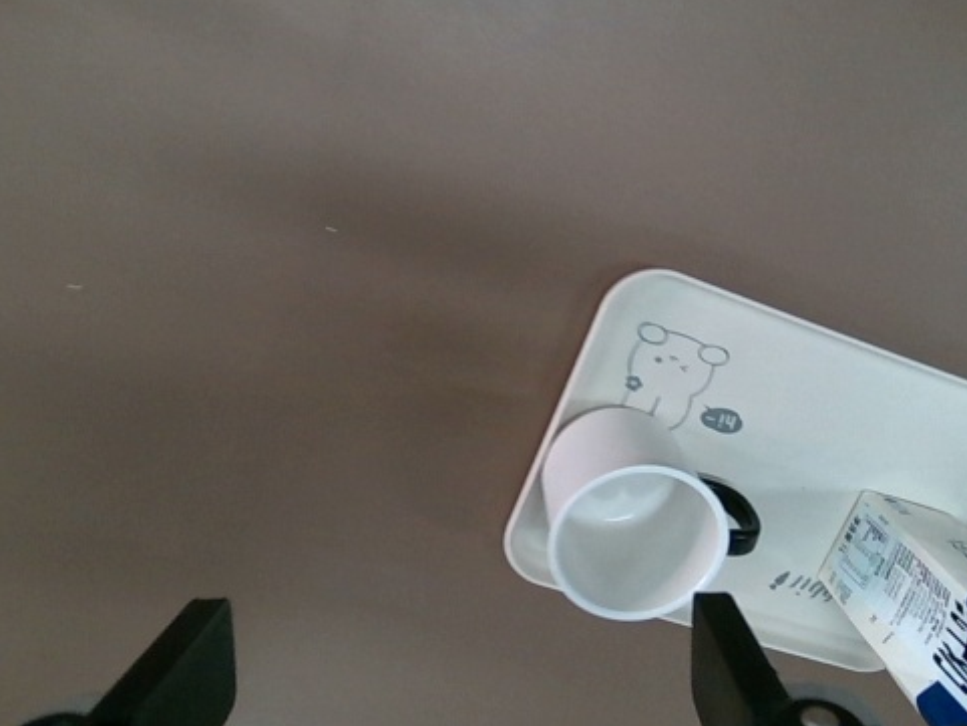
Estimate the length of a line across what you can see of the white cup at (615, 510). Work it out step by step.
Real span: about 11.8 cm
Edges: (559, 433), (683, 604)
Span in pixels = sqrt((683 - 559)^2 + (604 - 433)^2) = 211 px
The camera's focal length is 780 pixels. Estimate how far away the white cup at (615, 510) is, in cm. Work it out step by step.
Depth = focal length * real span / span in pixels = 780 * 11.8 / 211 = 43.6 cm
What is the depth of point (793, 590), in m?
0.528
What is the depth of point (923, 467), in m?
0.505
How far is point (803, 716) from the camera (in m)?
0.105
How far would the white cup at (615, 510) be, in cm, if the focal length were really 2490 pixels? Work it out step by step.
Depth = focal length * real span / span in pixels = 2490 * 11.8 / 211 = 139.3 cm
